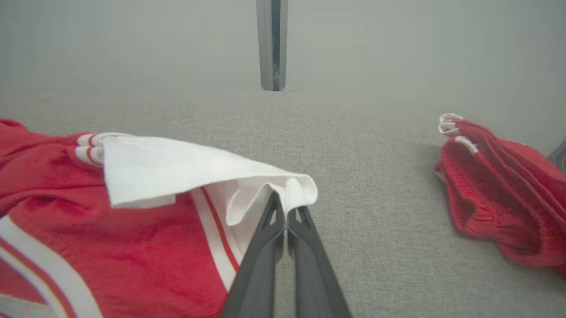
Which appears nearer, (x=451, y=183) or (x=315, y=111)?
(x=451, y=183)

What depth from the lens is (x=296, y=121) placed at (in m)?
0.277

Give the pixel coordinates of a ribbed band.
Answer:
(495, 194)

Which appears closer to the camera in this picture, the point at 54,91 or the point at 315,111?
the point at 315,111

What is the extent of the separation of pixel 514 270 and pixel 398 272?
89 millimetres

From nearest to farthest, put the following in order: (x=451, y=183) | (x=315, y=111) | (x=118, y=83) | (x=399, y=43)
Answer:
(x=451, y=183) → (x=315, y=111) → (x=399, y=43) → (x=118, y=83)

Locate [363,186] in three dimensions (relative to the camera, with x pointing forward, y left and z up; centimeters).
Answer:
(19.8, -7.3, -0.9)

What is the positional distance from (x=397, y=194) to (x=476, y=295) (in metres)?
0.087

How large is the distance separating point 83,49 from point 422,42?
898 millimetres

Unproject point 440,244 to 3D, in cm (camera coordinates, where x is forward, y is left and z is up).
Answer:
(16.2, -11.8, -5.1)

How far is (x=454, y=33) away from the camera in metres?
0.503

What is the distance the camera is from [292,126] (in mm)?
266

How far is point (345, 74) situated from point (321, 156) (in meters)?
0.476

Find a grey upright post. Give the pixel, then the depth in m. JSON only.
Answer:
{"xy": [267, 44], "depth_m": 0.564}

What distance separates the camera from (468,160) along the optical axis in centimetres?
18.1

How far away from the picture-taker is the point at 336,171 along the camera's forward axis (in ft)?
0.690

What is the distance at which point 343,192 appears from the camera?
0.192 metres

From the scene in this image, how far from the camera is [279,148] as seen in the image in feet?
0.757

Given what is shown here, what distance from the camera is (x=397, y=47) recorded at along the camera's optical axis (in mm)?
539
